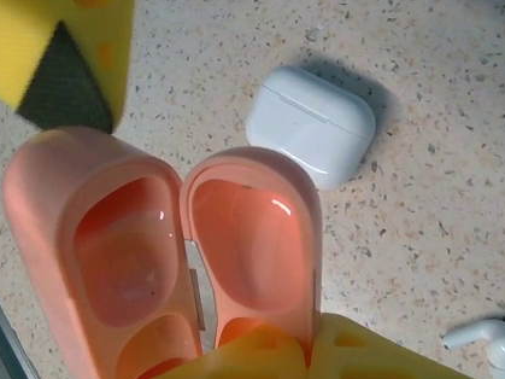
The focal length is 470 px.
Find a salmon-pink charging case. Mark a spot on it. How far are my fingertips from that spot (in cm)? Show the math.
Where the fingertips would meet: pixel (308, 343), depth ≈ 9.3 cm
Salmon-pink charging case: pixel (103, 216), depth ≈ 8.0 cm
Forward = object depth - fingertip depth = 8.0 - 9.3 = -1.3 cm
Right of the fingertips ≈ -3.5 cm
Down from the fingertips ≈ -2.6 cm
Total distance = sqrt(forward^2 + right^2 + down^2) = sqrt((-1.3)^2 + (-3.5)^2 + (-2.6)^2) = 4.5 cm
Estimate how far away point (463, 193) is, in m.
0.20
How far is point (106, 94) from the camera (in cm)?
9.1
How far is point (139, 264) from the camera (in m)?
0.09
